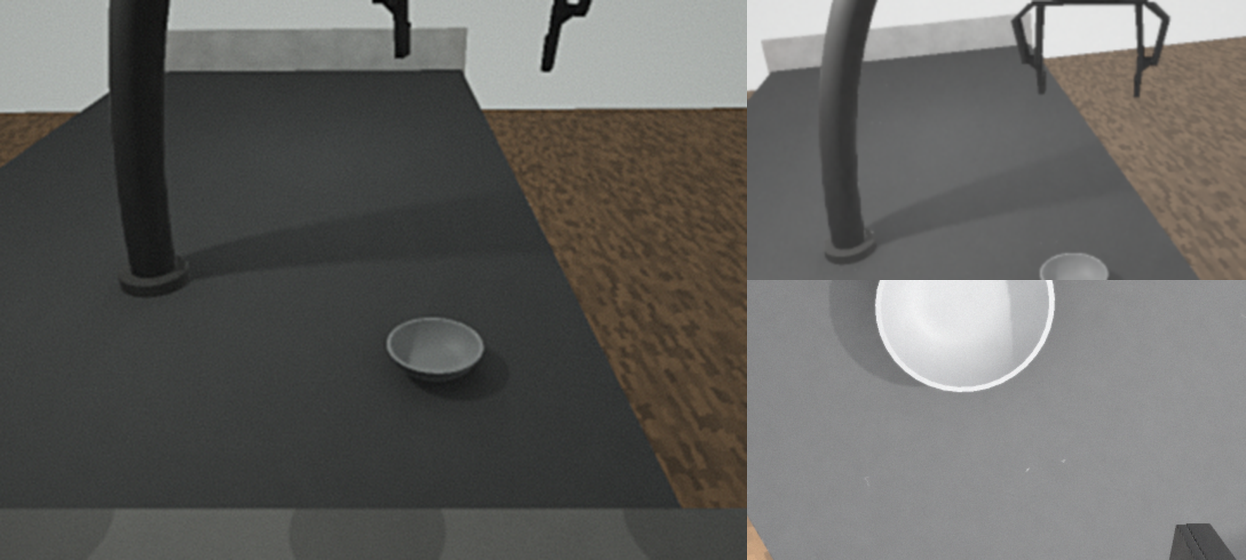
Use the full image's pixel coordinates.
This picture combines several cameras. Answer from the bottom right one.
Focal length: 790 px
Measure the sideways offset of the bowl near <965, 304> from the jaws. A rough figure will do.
3 centimeters to the right.

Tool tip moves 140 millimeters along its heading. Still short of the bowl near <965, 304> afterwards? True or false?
True.

